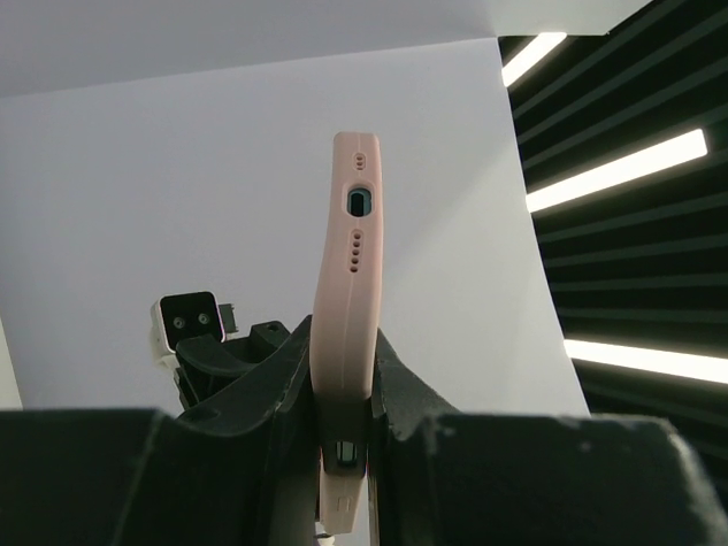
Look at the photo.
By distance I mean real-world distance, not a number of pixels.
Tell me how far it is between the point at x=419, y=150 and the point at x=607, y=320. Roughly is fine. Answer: 7 ft.
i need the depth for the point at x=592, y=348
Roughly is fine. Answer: 8 ft.
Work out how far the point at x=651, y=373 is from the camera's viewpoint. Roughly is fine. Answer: 7 ft.
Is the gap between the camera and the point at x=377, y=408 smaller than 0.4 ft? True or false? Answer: True.
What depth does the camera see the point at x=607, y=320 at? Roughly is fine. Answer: 8 ft.
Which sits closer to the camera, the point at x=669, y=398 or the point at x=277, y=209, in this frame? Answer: The point at x=277, y=209.
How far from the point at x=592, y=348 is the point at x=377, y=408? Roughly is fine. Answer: 9 ft.
